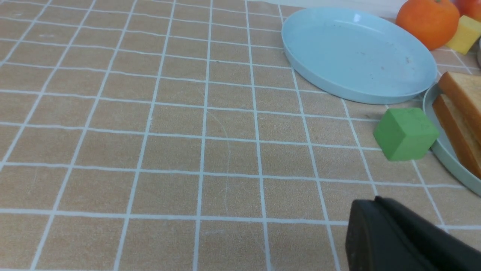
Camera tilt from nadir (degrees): 44
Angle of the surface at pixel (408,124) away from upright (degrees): 88
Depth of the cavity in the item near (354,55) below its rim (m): 0.017
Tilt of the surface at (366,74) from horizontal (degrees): 1
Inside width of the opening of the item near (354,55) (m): 0.171
